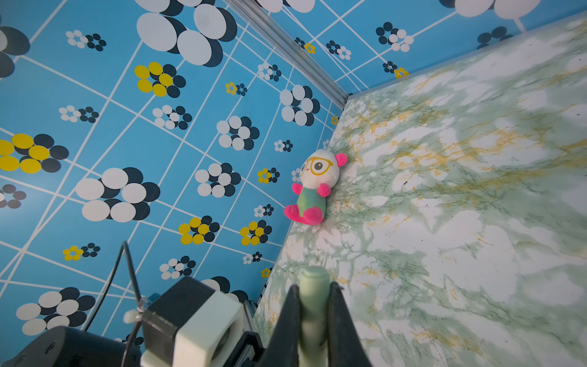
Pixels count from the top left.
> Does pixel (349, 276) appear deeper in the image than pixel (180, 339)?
Yep.
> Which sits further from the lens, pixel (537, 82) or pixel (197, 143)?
Pixel (197, 143).
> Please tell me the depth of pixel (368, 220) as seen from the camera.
41 centimeters.
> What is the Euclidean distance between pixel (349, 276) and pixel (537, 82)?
40 centimeters.
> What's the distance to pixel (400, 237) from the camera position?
34 centimeters.
